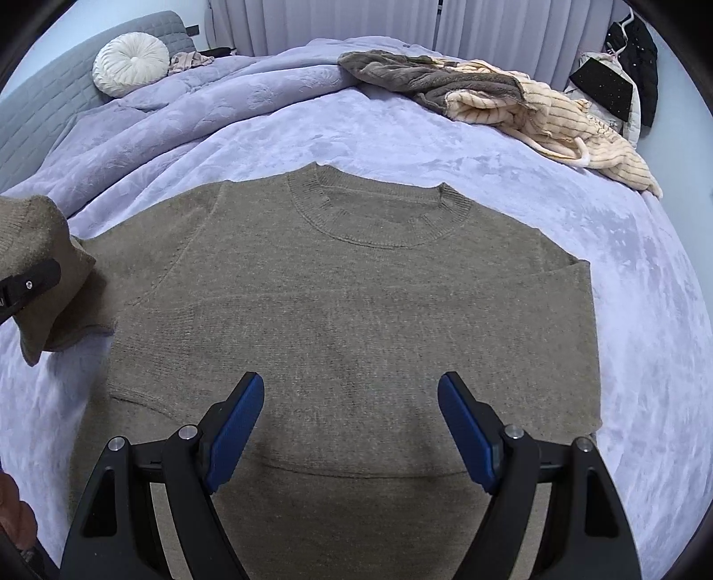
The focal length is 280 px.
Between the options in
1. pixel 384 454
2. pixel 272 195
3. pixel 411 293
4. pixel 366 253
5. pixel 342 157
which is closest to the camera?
pixel 384 454

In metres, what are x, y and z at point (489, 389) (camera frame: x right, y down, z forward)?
(0.093, 0.056, 0.159)

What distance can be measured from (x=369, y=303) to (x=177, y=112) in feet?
1.473

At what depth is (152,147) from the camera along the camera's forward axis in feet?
0.973

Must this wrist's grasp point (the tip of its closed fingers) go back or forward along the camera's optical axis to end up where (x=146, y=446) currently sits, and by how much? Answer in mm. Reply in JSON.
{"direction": "back", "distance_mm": 66}

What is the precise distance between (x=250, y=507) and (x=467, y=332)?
0.604 feet

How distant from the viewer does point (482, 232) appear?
223 millimetres

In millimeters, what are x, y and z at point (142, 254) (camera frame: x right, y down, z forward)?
(-201, -48, 207)

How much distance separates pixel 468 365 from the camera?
6.65 inches

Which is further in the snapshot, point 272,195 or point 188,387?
point 272,195

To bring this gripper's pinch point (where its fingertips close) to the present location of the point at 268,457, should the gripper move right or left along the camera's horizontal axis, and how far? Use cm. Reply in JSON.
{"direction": "left", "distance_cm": 4.9}

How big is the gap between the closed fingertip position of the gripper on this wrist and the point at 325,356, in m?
0.049

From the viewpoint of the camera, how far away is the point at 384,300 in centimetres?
19.3

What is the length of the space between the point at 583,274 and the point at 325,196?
26.7cm

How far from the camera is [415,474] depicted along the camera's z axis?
136mm

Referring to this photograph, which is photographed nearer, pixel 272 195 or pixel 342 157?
pixel 272 195

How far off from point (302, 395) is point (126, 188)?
39.5 cm

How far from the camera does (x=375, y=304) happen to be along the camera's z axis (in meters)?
0.192

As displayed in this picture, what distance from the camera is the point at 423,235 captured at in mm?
225

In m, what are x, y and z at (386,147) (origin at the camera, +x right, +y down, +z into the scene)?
(0.046, -0.195, 0.299)

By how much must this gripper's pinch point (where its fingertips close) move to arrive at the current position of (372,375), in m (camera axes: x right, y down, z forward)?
(0.014, 0.008, 0.039)

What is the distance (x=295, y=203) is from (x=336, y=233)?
2.22 inches

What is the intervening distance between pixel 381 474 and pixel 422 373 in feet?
0.226

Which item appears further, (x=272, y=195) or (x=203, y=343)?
(x=272, y=195)

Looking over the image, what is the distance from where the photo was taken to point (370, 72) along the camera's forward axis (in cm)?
38.2

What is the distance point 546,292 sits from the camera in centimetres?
19.0

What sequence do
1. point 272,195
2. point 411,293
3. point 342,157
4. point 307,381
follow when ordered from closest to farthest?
point 307,381, point 411,293, point 272,195, point 342,157
